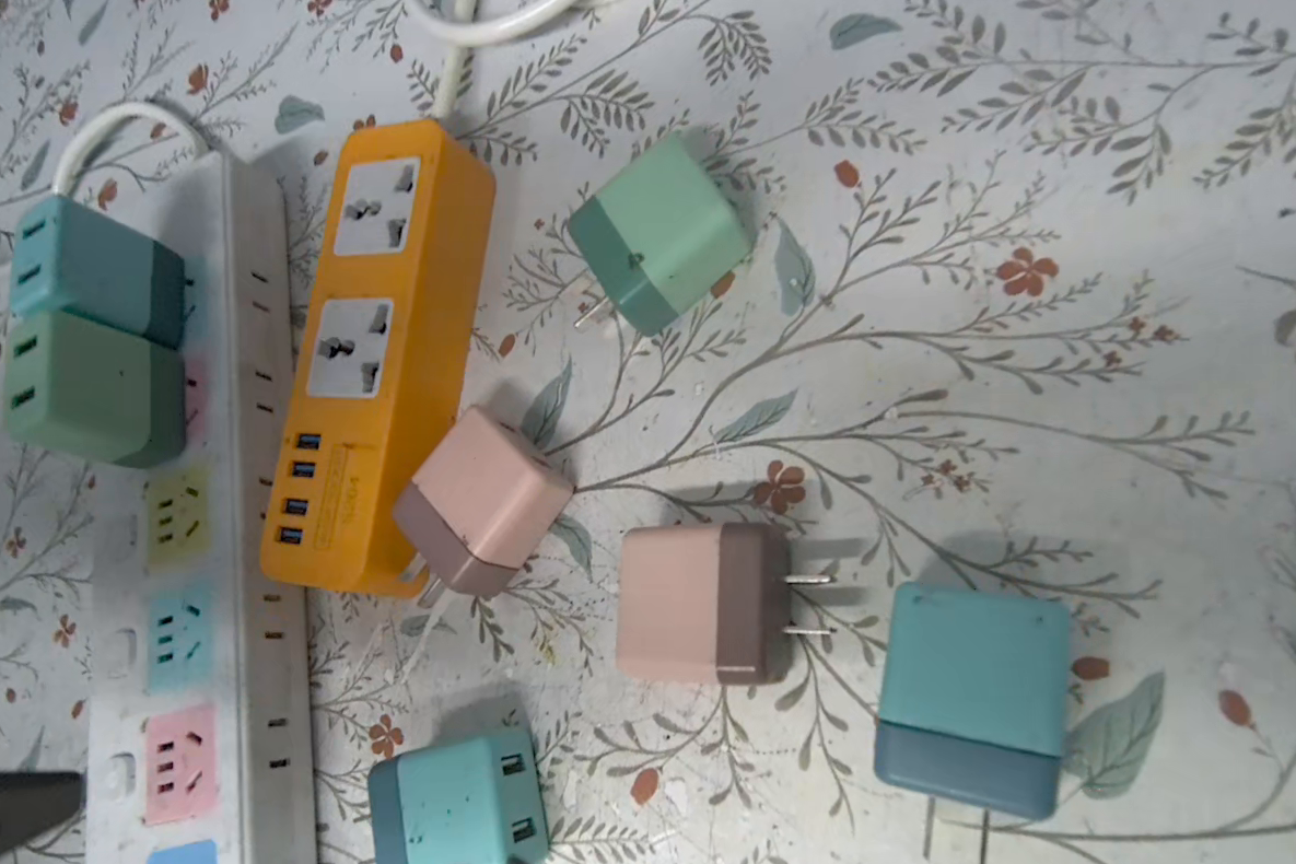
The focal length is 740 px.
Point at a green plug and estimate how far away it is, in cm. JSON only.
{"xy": [94, 389], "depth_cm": 25.6}
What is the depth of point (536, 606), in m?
0.251
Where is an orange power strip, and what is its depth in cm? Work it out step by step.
Pixel: (375, 357)
Opposite edges: (337, 589), (425, 121)
Size in the image = sqrt((425 - 337)**2 + (589 - 121)**2) = 476 px
True size ~ 15.7 cm
Depth = focal length * true size / size in the image = 740 * 15.7 / 476 = 24.4 cm
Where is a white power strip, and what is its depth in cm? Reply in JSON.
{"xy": [195, 583], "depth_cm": 26.8}
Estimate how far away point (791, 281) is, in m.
0.238
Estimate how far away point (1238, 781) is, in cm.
17.4
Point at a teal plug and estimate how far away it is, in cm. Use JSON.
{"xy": [94, 269], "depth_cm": 26.6}
